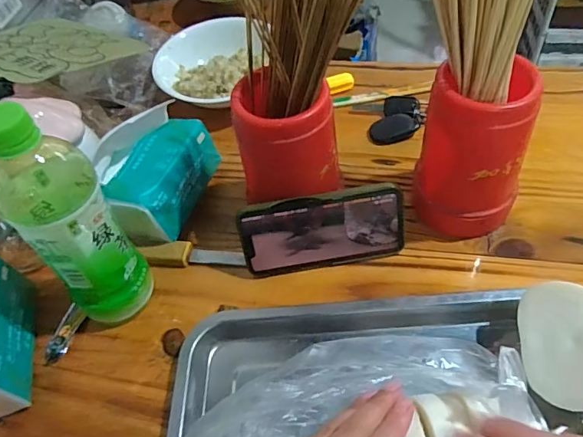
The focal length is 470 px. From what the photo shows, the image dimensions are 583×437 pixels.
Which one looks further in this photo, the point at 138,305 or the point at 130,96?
the point at 130,96

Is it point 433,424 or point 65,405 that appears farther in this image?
point 65,405

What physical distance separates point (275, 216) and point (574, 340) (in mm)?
244

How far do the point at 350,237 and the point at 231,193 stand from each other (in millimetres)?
172

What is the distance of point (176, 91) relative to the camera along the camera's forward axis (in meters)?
0.567

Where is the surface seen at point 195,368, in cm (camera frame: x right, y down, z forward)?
(-7.7, 12.1, 39.0)

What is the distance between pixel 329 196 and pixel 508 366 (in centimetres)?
19.4

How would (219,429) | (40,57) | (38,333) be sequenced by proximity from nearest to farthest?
(219,429) < (38,333) < (40,57)

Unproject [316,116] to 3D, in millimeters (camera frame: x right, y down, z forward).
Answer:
(20, -81, 361)

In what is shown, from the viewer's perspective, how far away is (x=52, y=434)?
38.7cm

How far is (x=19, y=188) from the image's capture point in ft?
1.162

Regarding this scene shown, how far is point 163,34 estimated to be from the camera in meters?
0.613

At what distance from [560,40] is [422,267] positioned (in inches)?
49.21

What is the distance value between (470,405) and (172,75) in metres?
0.500

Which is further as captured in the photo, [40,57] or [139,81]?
[139,81]

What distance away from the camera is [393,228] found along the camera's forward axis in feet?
1.391

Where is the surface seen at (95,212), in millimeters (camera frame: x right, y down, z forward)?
(-140, -5, 344)

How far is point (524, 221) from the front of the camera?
0.444m

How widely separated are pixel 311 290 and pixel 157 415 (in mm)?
160

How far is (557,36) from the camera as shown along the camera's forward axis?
1.311 metres

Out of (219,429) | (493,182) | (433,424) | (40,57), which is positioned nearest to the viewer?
(433,424)

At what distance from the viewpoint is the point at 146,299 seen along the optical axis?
44.0 cm

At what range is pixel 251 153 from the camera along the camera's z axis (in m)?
0.393
